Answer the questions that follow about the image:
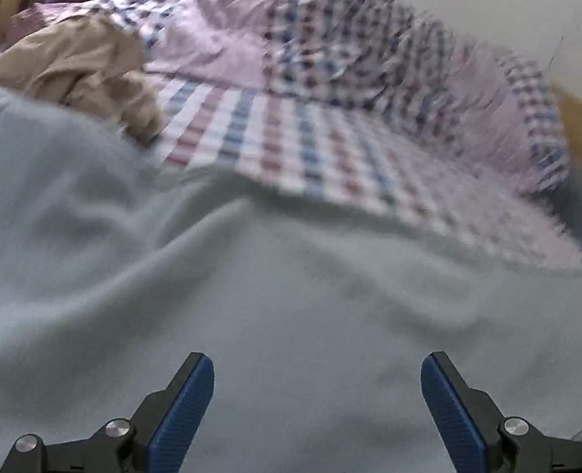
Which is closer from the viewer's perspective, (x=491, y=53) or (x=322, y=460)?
(x=322, y=460)

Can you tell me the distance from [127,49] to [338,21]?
2.215 feet

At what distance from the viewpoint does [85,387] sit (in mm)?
134

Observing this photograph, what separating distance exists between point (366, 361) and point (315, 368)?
0.03m

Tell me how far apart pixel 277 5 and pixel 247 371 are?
32.48 inches

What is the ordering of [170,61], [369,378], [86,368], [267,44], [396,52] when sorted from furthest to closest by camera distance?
[396,52] > [267,44] > [170,61] > [369,378] > [86,368]

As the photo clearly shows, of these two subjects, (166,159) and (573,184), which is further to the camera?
(573,184)

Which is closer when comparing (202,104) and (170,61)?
(202,104)

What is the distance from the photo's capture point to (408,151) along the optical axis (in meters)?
0.61

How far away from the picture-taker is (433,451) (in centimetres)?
15.8

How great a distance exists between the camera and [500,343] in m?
0.24

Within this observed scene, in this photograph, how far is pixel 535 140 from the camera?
0.73 meters

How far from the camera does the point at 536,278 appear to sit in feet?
1.23

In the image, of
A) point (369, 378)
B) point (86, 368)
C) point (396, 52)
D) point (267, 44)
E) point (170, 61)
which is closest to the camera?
point (86, 368)

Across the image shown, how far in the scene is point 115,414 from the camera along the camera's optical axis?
0.13m

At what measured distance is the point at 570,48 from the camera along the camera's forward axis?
1.05 meters

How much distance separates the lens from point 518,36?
3.726 feet

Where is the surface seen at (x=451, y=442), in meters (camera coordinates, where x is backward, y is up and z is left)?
(-0.072, -0.054, -0.042)

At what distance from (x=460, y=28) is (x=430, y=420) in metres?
1.54

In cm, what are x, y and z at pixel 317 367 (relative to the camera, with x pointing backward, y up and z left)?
(-18.4, -7.3, -1.5)

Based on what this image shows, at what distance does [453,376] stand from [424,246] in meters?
0.25

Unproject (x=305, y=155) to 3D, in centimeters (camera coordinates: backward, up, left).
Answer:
(-43.7, 10.4, -1.7)

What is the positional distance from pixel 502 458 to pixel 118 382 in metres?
0.16
